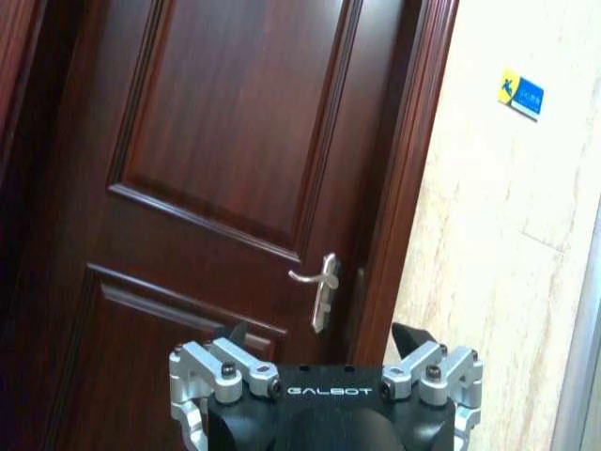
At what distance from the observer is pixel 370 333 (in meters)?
0.65

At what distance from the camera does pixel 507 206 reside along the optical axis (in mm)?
735

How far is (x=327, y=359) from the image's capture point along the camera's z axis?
726 mm

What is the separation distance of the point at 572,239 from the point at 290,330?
0.73m

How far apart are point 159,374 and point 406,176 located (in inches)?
25.04

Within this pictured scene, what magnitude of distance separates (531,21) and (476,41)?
6.34 inches

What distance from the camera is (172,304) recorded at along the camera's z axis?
67.8cm

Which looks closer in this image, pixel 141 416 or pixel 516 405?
pixel 141 416

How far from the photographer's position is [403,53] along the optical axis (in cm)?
74.8

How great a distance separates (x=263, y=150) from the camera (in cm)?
72.3

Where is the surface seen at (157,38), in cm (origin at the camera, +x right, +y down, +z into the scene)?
(-32.6, -31.3, 67.5)

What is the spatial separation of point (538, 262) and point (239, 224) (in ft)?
2.41

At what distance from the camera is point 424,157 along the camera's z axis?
2.203ft

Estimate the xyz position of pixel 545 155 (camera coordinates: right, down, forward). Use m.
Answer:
(0.601, -0.132, 0.757)

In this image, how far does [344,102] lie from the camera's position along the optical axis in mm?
761

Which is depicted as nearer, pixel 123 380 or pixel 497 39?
pixel 123 380

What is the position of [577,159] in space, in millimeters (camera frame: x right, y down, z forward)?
(700, -128, 776)

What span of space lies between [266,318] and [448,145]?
0.52 metres

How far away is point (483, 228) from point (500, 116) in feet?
0.68

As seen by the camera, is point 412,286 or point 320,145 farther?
point 320,145

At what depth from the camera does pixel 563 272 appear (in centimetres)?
76.6
